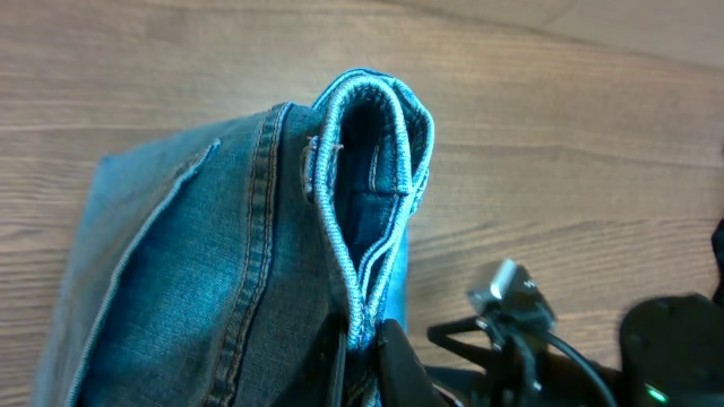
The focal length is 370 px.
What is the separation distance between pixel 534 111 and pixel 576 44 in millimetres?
133

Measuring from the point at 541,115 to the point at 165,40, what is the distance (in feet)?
1.447

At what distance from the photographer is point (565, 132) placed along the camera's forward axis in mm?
490

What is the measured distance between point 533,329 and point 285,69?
1.049 ft

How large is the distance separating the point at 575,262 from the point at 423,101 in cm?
28.9

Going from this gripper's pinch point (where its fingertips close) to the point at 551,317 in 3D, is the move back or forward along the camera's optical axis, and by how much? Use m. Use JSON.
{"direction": "forward", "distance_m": 0.151}

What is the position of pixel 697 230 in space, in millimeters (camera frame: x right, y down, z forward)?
(517, 39, 563)

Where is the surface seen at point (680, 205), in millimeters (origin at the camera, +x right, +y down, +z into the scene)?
(484, 0, 555)

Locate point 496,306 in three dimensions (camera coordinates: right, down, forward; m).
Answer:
(0.086, 0.066, 0.237)

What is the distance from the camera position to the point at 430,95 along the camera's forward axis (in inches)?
16.78

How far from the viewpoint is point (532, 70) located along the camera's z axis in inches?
18.92

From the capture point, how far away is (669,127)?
562 mm

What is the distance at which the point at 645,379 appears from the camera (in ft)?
0.576

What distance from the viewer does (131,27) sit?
0.329 metres

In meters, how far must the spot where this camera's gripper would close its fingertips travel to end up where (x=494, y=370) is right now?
0.208

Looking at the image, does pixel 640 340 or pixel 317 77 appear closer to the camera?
pixel 640 340

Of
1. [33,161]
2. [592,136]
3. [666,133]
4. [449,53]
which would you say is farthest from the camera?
[666,133]

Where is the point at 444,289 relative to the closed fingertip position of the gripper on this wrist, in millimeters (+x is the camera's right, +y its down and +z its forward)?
(91, 61, 315)

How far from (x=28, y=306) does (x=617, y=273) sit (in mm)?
648

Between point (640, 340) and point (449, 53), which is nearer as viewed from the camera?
point (640, 340)

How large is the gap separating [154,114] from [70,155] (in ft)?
0.242

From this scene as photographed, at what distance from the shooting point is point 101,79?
1.042 ft

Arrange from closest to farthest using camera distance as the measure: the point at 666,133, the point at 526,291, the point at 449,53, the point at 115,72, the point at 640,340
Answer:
1. the point at 640,340
2. the point at 526,291
3. the point at 115,72
4. the point at 449,53
5. the point at 666,133

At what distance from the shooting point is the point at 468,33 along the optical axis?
45.2cm

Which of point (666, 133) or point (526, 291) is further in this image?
point (666, 133)

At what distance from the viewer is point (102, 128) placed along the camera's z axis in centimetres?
31.5

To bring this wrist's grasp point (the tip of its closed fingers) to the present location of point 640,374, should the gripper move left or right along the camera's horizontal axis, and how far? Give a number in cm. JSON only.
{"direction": "right", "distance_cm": 13.6}
